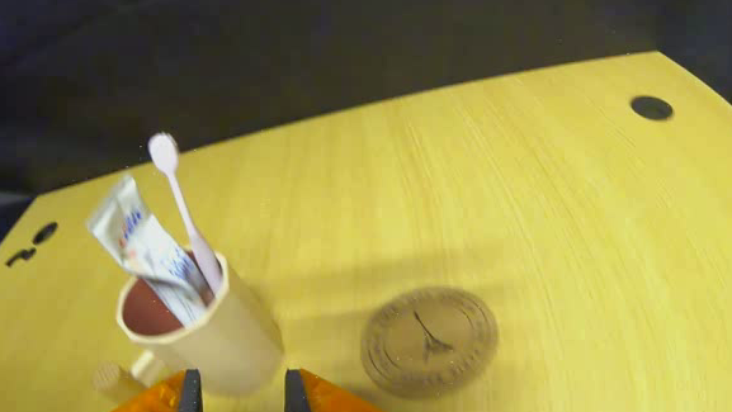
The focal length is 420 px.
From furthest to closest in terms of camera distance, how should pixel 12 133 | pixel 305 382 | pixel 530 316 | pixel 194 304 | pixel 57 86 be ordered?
1. pixel 12 133
2. pixel 57 86
3. pixel 530 316
4. pixel 194 304
5. pixel 305 382

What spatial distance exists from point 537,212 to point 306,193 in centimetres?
21.3

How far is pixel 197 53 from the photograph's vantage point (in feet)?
1.229

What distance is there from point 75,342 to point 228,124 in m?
0.335

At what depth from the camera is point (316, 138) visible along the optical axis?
45.6 cm

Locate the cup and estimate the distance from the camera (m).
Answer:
(209, 334), 0.180 m

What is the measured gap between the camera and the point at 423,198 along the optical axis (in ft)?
1.134

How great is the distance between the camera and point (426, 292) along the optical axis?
272mm

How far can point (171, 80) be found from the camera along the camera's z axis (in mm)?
396

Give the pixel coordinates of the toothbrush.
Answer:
(182, 207)

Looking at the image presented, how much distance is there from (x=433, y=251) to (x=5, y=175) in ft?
2.084

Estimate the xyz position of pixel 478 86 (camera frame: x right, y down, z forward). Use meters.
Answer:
(0.145, -0.155, 0.461)

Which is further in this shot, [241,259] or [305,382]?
[241,259]

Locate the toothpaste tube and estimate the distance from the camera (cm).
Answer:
[146,244], 16.3 cm

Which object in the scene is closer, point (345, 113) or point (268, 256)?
point (268, 256)

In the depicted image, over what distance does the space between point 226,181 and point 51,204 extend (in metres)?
0.339

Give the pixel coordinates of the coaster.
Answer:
(429, 341)

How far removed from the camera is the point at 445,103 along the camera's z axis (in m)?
0.449

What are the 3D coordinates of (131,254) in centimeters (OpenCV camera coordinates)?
(-10.1, 2.5, 15.5)

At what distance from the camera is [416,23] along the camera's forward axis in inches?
15.27

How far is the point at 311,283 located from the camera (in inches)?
11.74
